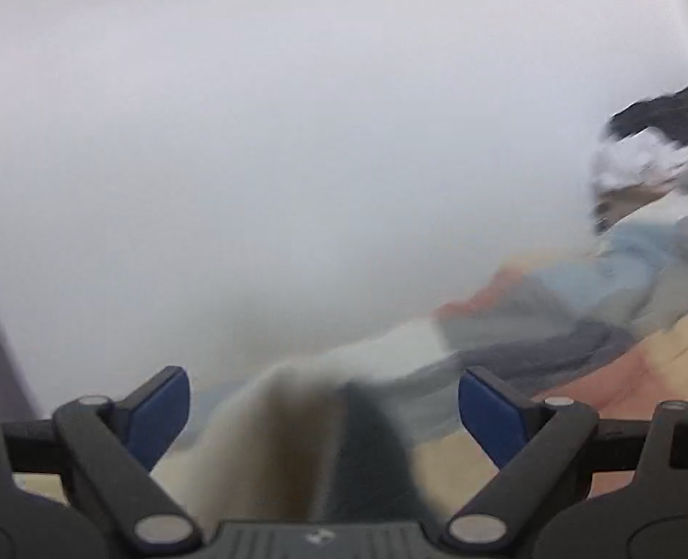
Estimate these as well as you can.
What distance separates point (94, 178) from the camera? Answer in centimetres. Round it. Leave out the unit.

112

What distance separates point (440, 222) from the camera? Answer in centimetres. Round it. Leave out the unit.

117

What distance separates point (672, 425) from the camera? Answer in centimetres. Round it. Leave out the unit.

8

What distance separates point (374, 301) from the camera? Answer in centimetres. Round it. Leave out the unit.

120

